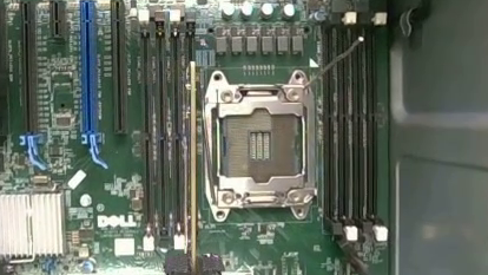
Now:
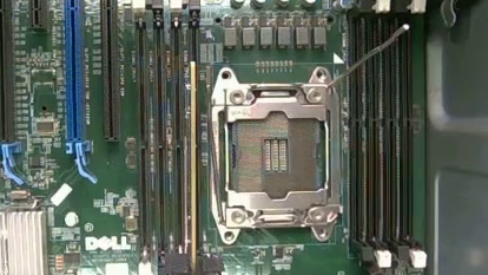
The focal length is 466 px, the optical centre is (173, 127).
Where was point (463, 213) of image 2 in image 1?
[417, 193]
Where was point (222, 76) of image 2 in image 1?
[214, 78]
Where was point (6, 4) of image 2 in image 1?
[31, 16]
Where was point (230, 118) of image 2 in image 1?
[221, 114]
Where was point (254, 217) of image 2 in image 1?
[241, 199]
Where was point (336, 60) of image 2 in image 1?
[312, 64]
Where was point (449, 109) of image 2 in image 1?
[408, 106]
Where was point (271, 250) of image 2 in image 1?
[256, 227]
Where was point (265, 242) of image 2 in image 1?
[251, 220]
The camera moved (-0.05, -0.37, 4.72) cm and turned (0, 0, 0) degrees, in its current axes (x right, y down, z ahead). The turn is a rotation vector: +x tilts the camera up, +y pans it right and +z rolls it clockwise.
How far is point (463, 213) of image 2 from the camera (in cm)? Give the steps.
Same point in image 1: (417, 193)
Lens distortion: small
Without the rotation = (417, 193) rotated by (0, 0, 0) degrees = (417, 193)
Disparity in x = 417 − 463 = -46 px
Pixels from centre = 417 − 173 = 244 px
Depth = (focal length × move right − pixels from centre × move ahead) ÷ disparity = (466 × (-0.05) − 244 × 4.72) ÷ (-46) = (-23.3 − 1151.68) ÷ (-46) = -1174.98 ÷ (-46) = 25.5 cm
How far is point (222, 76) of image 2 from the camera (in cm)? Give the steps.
Same point in image 1: (214, 78)
Lens distortion: small
Without the rotation = (214, 78) rotated by (0, 0, 0) degrees = (214, 78)
Disparity in x = 214 − 222 = -8 px, too small to triangulate
Depth ≈ 27.3 cm
